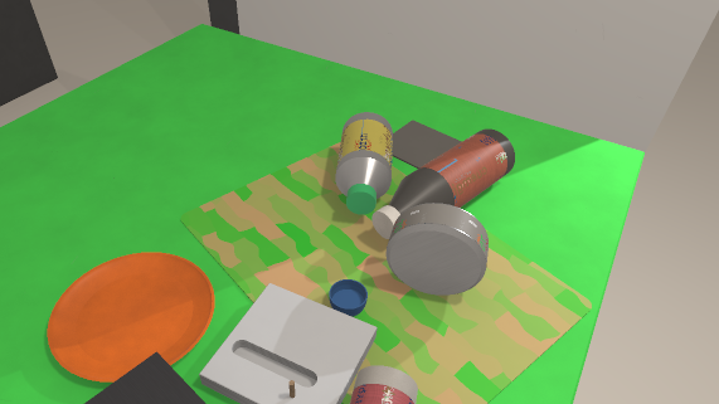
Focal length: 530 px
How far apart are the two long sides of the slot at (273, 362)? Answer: ~0.015 m.
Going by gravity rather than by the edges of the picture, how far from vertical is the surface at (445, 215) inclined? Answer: ~90 degrees.
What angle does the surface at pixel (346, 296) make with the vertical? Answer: ~89 degrees.
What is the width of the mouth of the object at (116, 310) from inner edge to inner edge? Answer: ~0.132 m.
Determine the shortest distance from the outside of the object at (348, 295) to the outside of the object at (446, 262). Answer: ~0.029 m.
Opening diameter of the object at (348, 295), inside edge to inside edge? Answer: ~0.032 m.
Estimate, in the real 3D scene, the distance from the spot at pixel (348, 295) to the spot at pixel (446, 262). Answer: ~0.093 m.
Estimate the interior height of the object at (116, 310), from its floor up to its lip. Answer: ~0.007 m.
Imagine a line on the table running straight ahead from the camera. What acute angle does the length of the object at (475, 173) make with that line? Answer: ~42 degrees.
